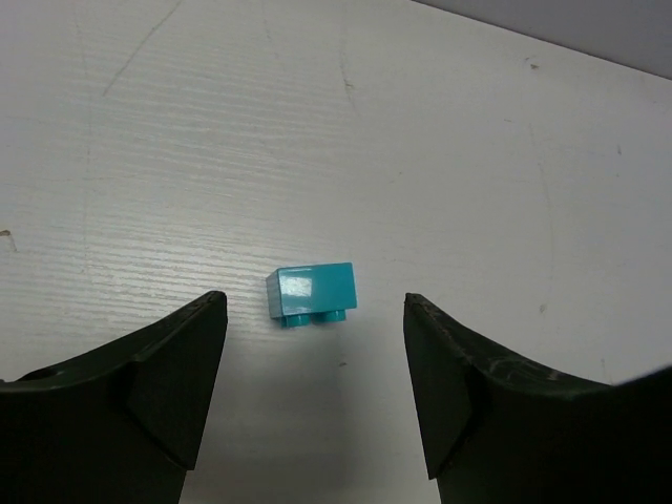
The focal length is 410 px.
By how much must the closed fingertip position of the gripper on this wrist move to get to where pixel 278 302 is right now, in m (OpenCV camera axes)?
(-0.014, 0.002, 0.015)

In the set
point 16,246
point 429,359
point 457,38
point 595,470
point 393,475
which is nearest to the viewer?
point 595,470

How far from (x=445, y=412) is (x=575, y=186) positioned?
0.22 meters

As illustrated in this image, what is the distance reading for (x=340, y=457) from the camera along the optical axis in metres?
0.19

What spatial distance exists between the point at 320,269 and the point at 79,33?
0.16 m

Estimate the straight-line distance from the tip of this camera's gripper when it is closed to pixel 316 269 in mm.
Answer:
21

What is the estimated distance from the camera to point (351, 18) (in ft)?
0.77

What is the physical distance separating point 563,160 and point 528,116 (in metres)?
0.04

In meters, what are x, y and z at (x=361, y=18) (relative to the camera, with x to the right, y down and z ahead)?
(0.019, -0.137, 0.236)

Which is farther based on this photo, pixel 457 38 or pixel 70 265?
pixel 457 38

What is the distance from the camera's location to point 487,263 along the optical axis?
22.9 centimetres

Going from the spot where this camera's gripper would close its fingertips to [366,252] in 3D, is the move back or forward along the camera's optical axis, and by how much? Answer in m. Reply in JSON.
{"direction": "forward", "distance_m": 0.060}

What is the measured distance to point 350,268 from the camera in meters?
0.17

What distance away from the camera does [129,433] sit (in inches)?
3.16

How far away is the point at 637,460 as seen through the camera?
0.04 m

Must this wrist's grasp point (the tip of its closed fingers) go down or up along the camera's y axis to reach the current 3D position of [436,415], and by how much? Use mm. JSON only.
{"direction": "down", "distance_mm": 23}

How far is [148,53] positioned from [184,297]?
0.12m

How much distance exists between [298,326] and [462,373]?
10.2 cm

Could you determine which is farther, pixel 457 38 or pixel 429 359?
pixel 457 38

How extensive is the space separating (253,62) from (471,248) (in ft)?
0.50

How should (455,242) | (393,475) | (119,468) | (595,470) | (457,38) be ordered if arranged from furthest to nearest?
(457,38), (455,242), (393,475), (119,468), (595,470)

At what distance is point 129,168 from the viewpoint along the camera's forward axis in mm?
184

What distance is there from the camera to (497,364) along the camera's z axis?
8.1 cm

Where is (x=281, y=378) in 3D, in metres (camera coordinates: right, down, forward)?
(-0.021, 0.055, 0.186)

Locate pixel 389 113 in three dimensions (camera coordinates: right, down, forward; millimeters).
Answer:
(34, -79, 229)

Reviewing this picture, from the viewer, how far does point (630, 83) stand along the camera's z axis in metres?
0.29

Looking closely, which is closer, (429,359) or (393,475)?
(429,359)
